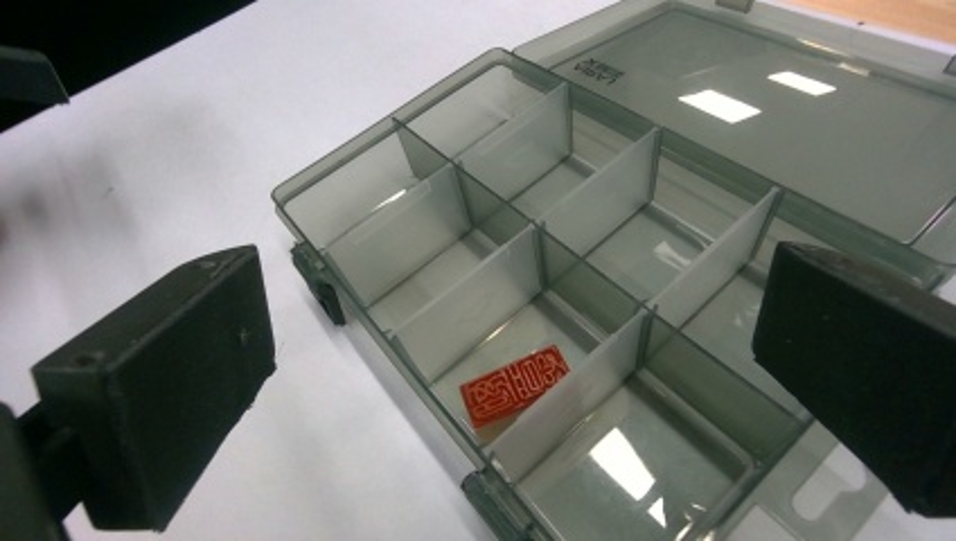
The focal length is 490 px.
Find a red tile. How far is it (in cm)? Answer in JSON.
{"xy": [515, 384], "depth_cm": 15.4}
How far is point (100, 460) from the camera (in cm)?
5.4
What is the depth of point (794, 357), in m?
0.077
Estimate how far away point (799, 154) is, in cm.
21.8
